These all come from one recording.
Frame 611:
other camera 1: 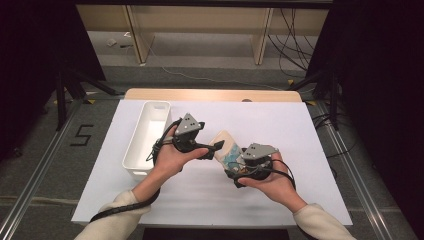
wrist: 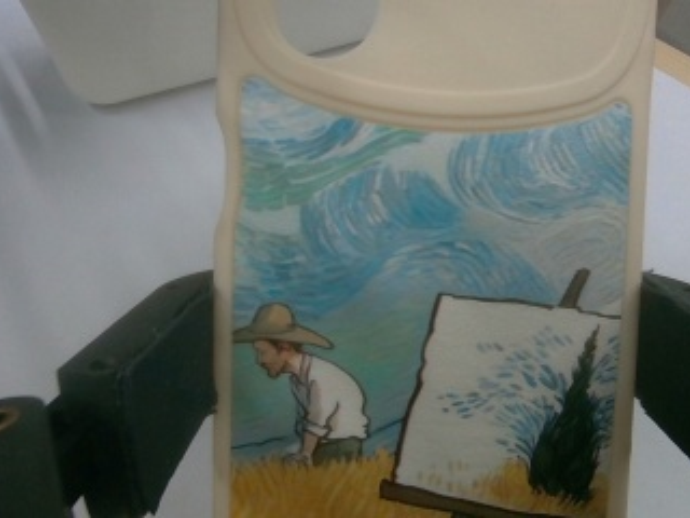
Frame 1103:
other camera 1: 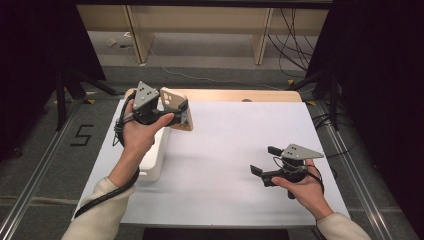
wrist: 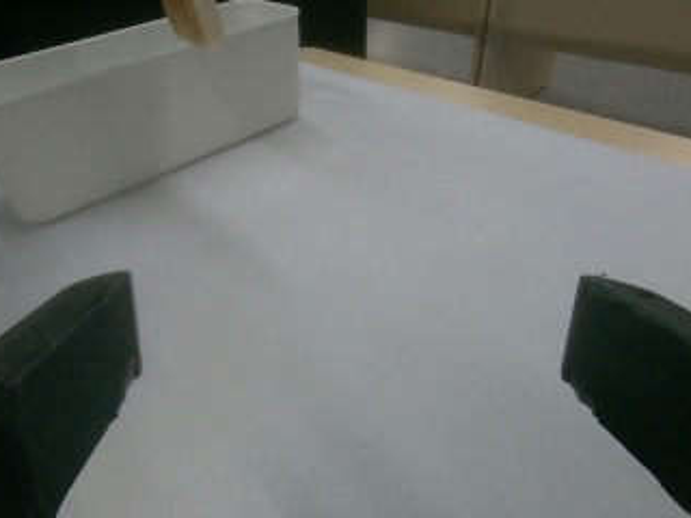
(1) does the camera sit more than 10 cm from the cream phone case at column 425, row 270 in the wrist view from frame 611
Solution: No
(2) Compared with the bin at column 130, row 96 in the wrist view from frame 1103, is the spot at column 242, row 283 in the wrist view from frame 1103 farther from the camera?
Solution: No
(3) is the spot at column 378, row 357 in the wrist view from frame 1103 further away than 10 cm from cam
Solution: Yes
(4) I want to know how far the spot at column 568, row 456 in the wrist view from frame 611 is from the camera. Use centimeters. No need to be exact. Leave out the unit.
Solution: 8
